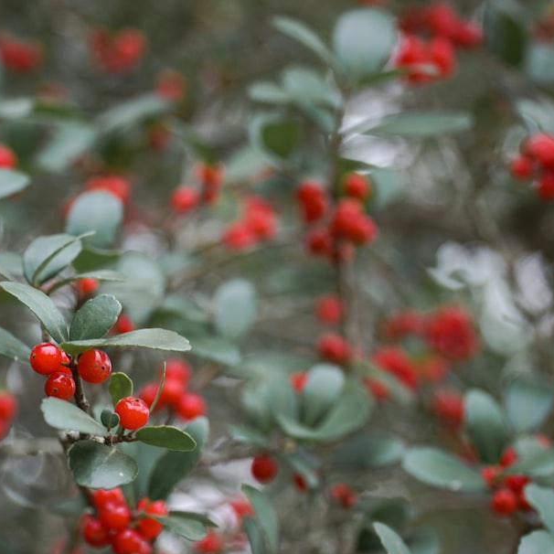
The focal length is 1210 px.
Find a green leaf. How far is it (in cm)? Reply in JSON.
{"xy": [421, 124], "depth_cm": 30.4}
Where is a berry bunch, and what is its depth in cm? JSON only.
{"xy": [122, 524], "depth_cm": 24.5}
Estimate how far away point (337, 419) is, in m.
0.275
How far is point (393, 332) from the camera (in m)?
0.402
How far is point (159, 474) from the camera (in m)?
0.256
